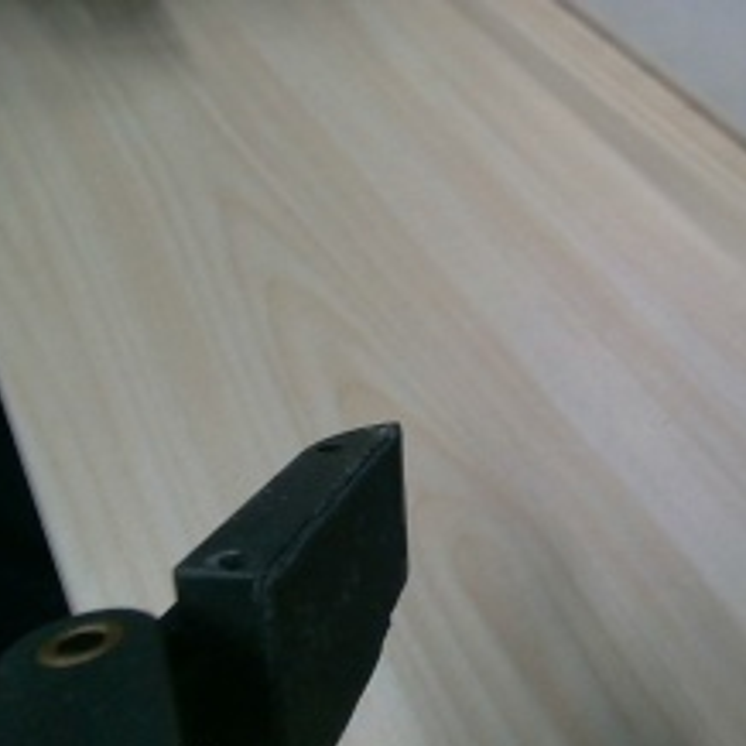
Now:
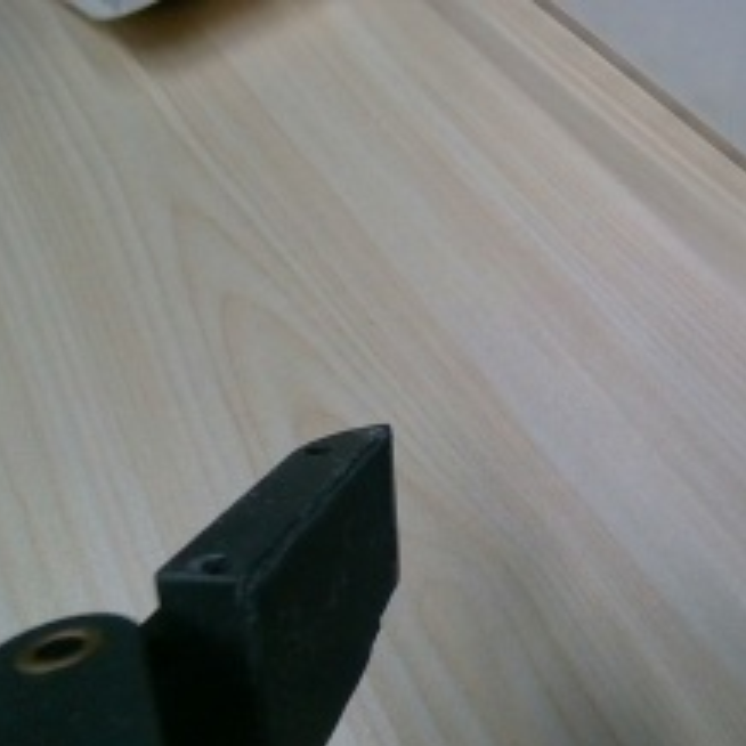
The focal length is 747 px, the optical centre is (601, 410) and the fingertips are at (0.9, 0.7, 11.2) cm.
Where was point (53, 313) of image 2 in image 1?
[113, 298]
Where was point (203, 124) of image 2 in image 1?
[246, 123]
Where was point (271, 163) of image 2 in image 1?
[311, 159]
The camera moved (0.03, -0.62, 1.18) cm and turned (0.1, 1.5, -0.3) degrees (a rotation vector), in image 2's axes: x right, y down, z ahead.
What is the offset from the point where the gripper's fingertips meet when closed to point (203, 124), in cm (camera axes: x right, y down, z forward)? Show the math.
In image 1: (246, 123)
Lens distortion: small
Without the rotation = (246, 123) rotated by (-0.1, -1.5, 0.3) degrees = (224, 119)
Shift in x = 224 - 203 = 21 px
Pixels from centre = 224 - 601 = -377 px
Depth = (focal length × move right - pixels from centre × move ahead) / shift = (747 × 0.03 - (-377) × 1.18) / 21 = (22.41 - (-444.86)) / 21 = 467.27 / 21 = 22.3 cm
Right of the camera = (x - centre x) × depth / focal length = (203 - 601) × 22.3 / 747 = -11.9 cm
Down from the camera = (y - centre y) × depth / focal length = (124 - 410) × 22.3 / 747 = -8.5 cm
From the fingertips = (right, down, depth) - fingertips = (-11.9, -8.5, 22.3) - (0.9, 0.7, 11.2) = (-12.8, -9.2, 11.1) cm
Between the fingers? no
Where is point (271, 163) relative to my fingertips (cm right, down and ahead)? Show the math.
In image 1: (311, 159)
Lens distortion: small
Without the rotation = (311, 159) rotated by (-0.1, -1.5, 0.3) degrees = (290, 156)
Shift in x = 290 - 271 = 19 px
Pixels from centre = 290 - 601 = -311 px
Depth = (focal length × move right - pixels from centre × move ahead) / shift = (747 × 0.03 - (-311) × 1.18) / 19 = (22.41 - (-366.98)) / 19 = 389.39 / 19 = 20.5 cm
Right of the camera = (x - centre x) × depth / focal length = (271 - 601) × 20.5 / 747 = -9.1 cm
Down from the camera = (y - centre y) × depth / focal length = (163 - 410) × 20.5 / 747 = -6.8 cm
From the fingertips = (right, down, depth) - fingertips = (-9.1, -6.8, 20.5) - (0.9, 0.7, 11.2) = (-10.0, -7.5, 9.3) cm
Between the fingers? no
